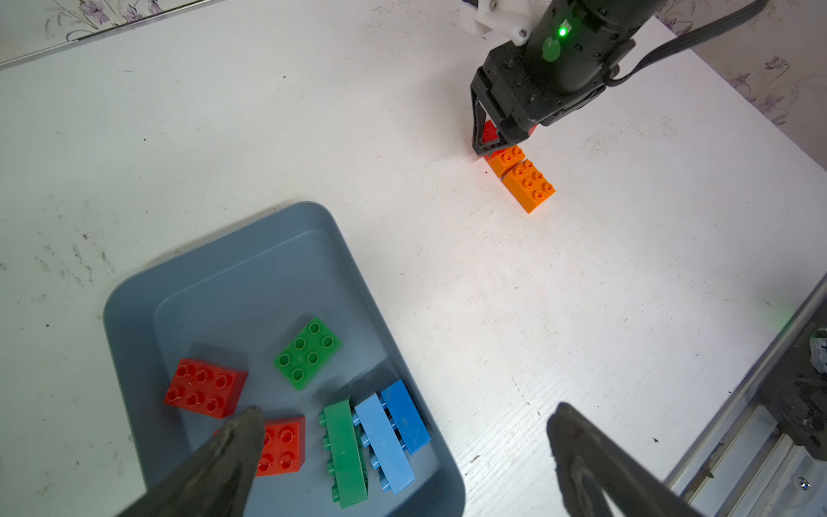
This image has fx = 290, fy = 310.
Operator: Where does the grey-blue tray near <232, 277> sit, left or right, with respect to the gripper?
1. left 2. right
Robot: 1.
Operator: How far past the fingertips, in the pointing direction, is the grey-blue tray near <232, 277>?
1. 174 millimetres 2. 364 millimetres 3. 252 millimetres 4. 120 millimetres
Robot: 1.
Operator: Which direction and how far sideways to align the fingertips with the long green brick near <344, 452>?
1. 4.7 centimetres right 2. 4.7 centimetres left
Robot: 2.
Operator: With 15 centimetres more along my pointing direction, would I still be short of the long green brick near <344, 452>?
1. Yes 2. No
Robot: 2.
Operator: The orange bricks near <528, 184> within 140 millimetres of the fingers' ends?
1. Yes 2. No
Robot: 2.
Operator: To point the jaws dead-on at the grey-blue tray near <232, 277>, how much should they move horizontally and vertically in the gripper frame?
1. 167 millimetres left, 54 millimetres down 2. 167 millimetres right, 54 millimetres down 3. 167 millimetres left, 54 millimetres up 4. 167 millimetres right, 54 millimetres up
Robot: 1.
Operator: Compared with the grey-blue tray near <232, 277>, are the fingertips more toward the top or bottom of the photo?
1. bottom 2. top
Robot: 1.
